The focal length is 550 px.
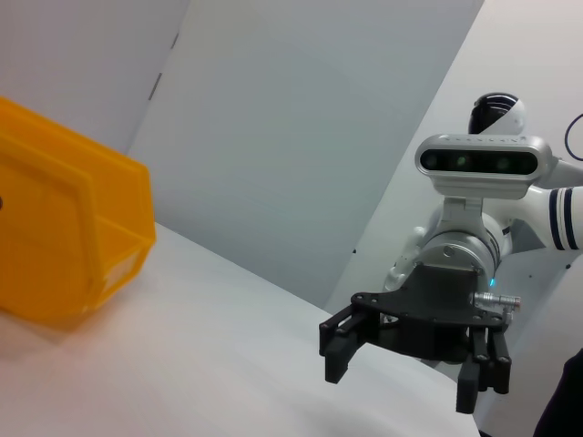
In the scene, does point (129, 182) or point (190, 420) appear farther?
point (129, 182)

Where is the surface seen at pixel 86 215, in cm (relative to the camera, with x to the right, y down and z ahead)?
(-13.5, -0.4, 37.7)

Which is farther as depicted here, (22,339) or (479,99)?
(479,99)

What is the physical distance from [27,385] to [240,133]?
57.2 cm

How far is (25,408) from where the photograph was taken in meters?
0.32

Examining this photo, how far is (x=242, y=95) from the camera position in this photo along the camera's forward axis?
842mm

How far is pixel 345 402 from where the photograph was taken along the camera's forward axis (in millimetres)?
530

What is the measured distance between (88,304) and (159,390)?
80 millimetres

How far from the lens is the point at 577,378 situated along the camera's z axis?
1.27m

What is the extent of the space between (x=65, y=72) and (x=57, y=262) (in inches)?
12.83

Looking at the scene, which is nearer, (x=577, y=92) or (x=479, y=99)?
(x=479, y=99)

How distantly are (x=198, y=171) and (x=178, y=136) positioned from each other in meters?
0.06

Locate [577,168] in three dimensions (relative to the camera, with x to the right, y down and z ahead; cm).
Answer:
(94.3, -16.8, 180.8)

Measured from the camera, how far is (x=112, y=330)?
0.45m

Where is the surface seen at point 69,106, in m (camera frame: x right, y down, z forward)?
(-0.259, -0.138, 0.673)

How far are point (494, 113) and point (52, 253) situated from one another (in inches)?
72.45

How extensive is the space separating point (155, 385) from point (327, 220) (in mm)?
517

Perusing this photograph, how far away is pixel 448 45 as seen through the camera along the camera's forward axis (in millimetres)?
832

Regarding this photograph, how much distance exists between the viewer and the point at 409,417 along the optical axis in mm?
568

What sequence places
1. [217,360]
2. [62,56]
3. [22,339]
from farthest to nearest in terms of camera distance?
1. [62,56]
2. [217,360]
3. [22,339]

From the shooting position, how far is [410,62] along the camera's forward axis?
833 millimetres

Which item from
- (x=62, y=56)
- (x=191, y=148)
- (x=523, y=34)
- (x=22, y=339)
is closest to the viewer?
(x=22, y=339)

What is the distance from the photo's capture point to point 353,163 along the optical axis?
2.826 feet
